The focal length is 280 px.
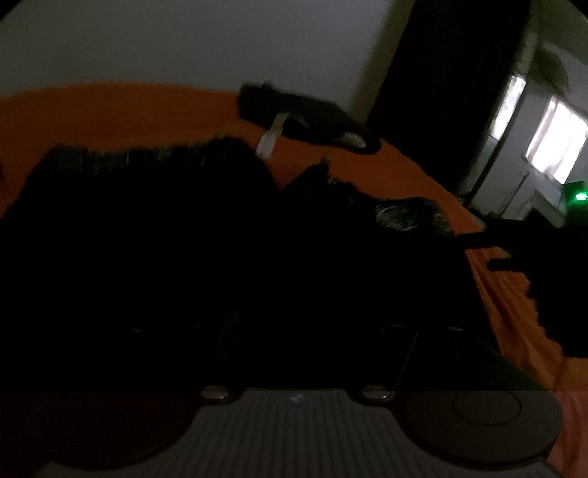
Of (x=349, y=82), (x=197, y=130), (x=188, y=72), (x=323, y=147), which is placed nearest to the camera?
(x=197, y=130)

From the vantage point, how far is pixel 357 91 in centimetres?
111.9

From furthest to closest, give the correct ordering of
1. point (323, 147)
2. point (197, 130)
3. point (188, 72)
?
point (188, 72) → point (323, 147) → point (197, 130)

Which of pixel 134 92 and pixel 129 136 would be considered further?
pixel 134 92

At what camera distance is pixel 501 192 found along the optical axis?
2144 millimetres

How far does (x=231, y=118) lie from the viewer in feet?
1.73

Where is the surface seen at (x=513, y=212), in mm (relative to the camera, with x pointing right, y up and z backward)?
(2073, 423, -2097)

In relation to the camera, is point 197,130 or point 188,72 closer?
point 197,130

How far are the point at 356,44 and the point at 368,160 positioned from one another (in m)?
0.77

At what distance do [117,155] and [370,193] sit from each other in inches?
15.40

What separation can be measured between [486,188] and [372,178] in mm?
2466

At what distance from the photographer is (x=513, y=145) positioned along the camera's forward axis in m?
1.92

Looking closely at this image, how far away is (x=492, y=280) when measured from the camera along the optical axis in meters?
0.39

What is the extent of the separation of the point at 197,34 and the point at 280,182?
773 millimetres

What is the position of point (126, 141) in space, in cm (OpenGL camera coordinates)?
(-25.7, 16.6, -31.8)

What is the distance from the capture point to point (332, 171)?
0.46 metres

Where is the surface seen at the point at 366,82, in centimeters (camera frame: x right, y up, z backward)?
(30.4, 82.4, -110.1)

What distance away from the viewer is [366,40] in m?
0.93

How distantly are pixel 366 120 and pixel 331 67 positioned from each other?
384 mm

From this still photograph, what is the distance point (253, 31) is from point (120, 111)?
2.087ft

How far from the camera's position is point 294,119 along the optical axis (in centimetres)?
53.5

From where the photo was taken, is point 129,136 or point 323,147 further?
point 323,147

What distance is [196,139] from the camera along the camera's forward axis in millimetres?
380
